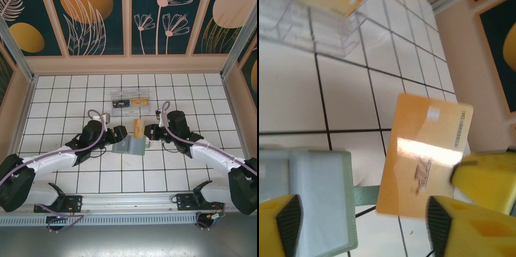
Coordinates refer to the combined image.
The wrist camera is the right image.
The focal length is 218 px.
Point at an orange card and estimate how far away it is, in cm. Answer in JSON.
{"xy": [425, 154], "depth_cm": 14.9}
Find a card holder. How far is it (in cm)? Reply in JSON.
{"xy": [313, 197], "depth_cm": 20.6}
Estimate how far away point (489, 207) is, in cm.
13.7
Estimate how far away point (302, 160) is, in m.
0.207
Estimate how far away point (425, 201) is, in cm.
15.3
